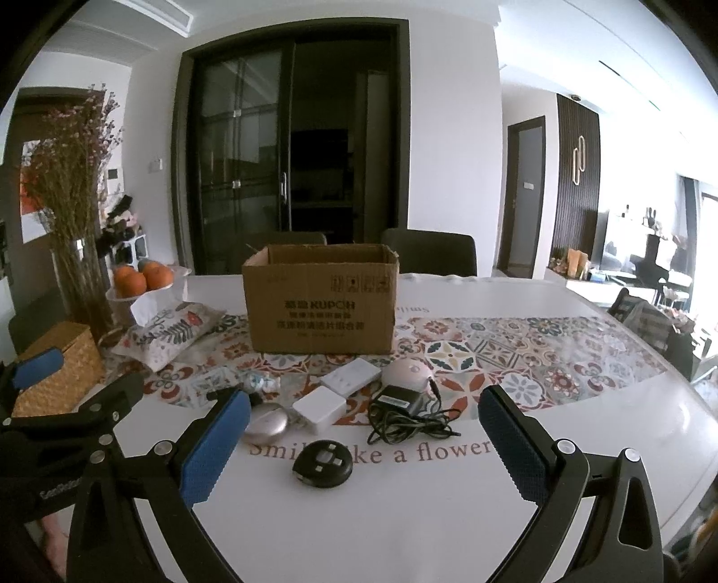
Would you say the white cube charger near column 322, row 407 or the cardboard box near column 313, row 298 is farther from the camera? The cardboard box.
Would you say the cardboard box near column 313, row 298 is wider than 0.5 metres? No.
